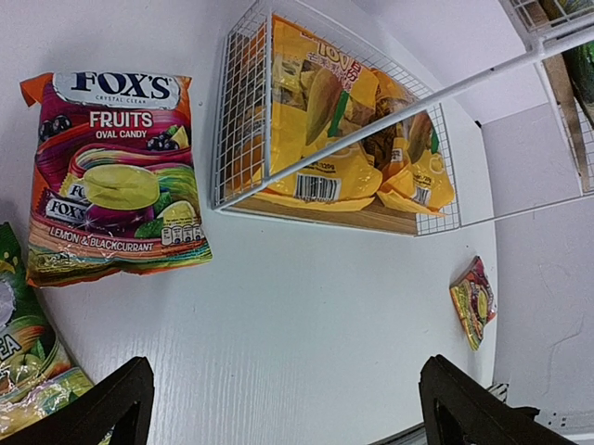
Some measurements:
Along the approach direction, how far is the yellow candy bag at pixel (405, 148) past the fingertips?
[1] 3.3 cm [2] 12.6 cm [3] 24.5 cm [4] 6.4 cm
3
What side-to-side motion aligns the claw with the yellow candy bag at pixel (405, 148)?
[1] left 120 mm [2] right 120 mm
2
